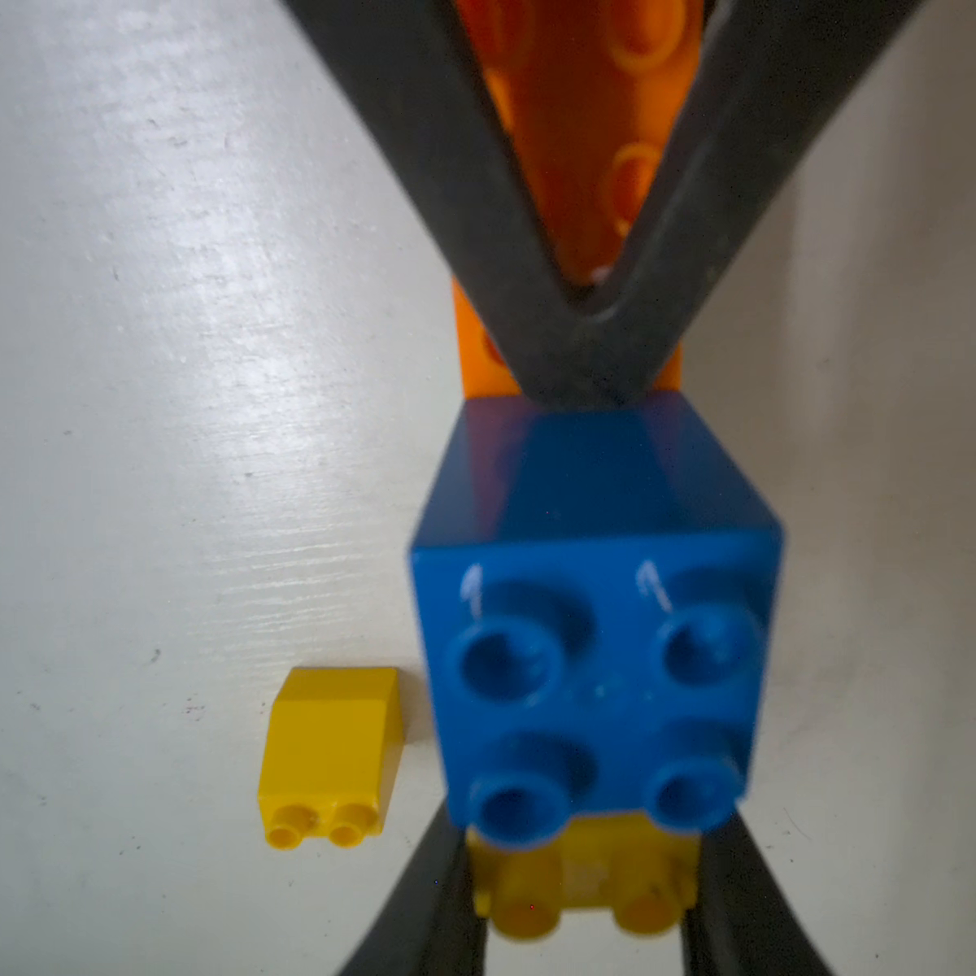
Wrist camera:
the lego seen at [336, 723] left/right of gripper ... left
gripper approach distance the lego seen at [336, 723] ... 1.9 inches
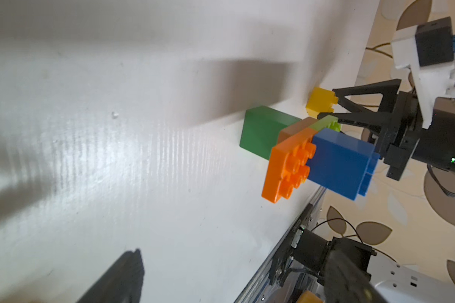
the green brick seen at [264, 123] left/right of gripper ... right
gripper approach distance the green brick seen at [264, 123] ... 4.8 inches
